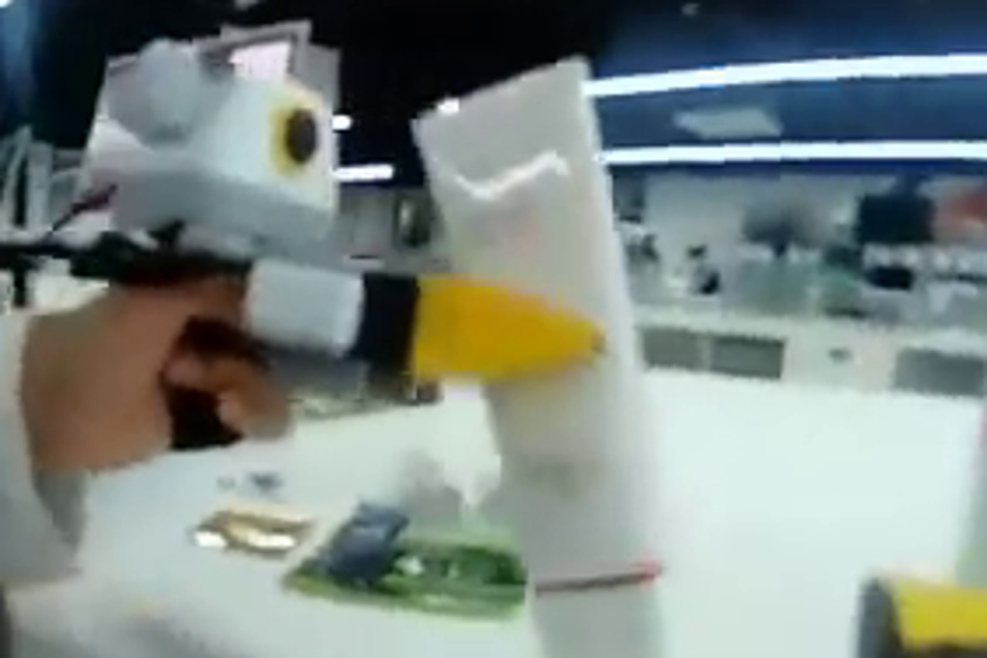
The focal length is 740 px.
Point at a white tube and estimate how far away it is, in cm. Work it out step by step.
Location: (526, 218)
Edge pixels: (489, 390), (638, 363)
Size in the image = sqrt((638 - 489)^2 + (390 - 363)^2) = 151 px
Physical size: about 4.2 cm
Distance = focal length * physical size / size in the image = 740 * 4.2 / 151 = 20.6 cm
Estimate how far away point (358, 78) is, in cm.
544.7
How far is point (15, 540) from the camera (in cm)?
21.6
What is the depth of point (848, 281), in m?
4.600
